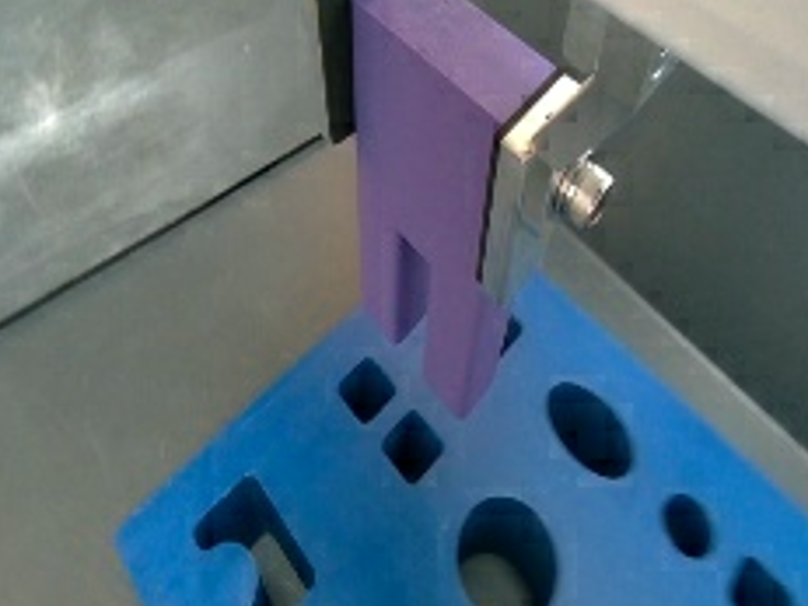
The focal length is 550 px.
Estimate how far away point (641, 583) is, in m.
0.225
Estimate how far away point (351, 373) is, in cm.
27.7
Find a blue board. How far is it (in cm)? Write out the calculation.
Location: (648, 569)
Opposite edges: (141, 509), (795, 509)
Size in pixels = 795 - 141 = 654 px
True size ≈ 29.1 cm
Depth = focal length · true size / size in pixels = 550 · 29.1 / 654 = 24.5 cm
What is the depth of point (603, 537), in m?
0.234
